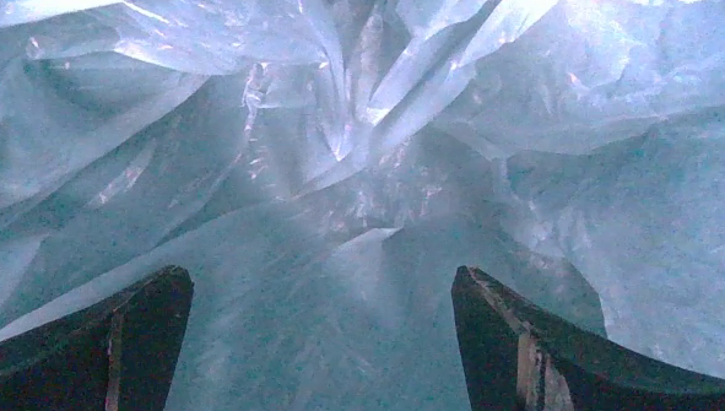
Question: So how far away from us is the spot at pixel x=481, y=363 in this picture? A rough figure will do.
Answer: That's 0.12m.

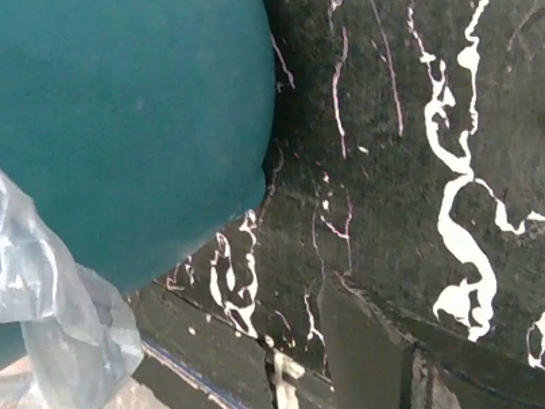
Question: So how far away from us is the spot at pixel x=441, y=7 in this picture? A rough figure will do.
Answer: That's 0.21m.

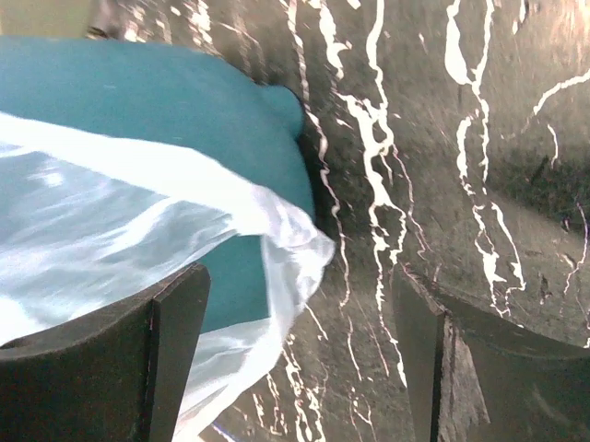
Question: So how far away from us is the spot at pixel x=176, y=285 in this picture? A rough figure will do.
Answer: That's 0.12m.

